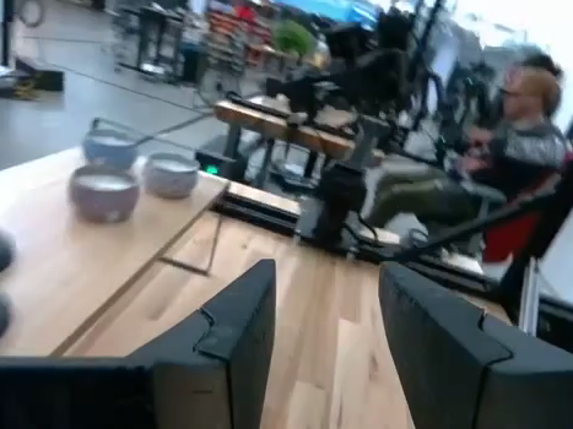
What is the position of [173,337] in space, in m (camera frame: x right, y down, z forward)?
(-0.019, 0.021, 0.066)

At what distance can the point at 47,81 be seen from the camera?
3648 millimetres

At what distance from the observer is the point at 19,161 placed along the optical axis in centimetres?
252.9

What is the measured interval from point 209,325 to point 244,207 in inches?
29.48

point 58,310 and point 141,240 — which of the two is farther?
point 141,240

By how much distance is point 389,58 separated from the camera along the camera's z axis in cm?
54.0

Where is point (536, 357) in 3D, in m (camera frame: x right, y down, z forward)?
(0.037, 0.021, 0.058)

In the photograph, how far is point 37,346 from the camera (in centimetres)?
24.0

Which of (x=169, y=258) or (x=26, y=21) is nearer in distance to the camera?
(x=169, y=258)

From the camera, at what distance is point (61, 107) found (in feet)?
11.603

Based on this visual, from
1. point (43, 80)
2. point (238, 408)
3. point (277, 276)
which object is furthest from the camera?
point (43, 80)

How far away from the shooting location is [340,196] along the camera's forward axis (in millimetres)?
746

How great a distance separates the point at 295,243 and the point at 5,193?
47.0cm

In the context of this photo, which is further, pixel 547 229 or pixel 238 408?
pixel 547 229

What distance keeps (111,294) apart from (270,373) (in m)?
0.230

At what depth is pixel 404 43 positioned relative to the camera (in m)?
0.582

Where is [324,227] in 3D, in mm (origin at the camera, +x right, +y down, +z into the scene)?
(73, 25, 765)

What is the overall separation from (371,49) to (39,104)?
147.10 inches

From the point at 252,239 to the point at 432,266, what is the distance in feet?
1.205

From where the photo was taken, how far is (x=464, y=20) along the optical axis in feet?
11.656

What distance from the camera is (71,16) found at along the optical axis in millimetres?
4820

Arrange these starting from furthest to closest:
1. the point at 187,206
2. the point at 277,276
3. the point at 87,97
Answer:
the point at 87,97 > the point at 277,276 > the point at 187,206
